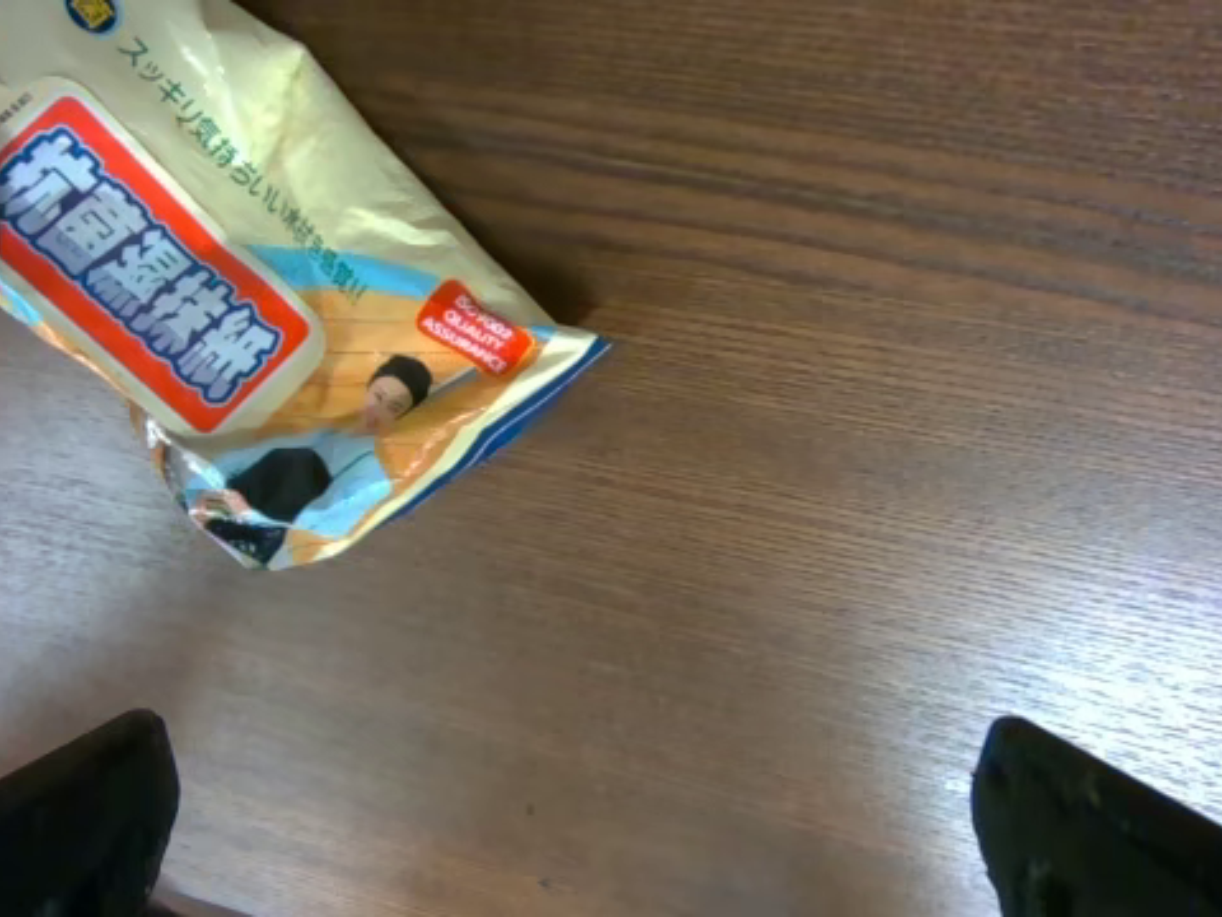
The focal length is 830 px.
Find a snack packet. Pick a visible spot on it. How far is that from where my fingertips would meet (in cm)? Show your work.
Where the fingertips would meet: at (568, 759), depth ≈ 9.5 cm
Snack packet: at (235, 258), depth ≈ 22.7 cm
Forward = object depth - fingertip depth = 22.7 - 9.5 = 13.2 cm
Right of the fingertips ≈ -9.2 cm
Down from the fingertips ≈ -8.9 cm
Straight-line distance = √(forward² + right² + down²) = √(13.2² + (-9.2)² + (-8.9)²) = 18.4 cm
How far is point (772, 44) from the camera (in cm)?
20.7
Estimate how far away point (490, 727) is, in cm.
29.2
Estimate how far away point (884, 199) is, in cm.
21.1
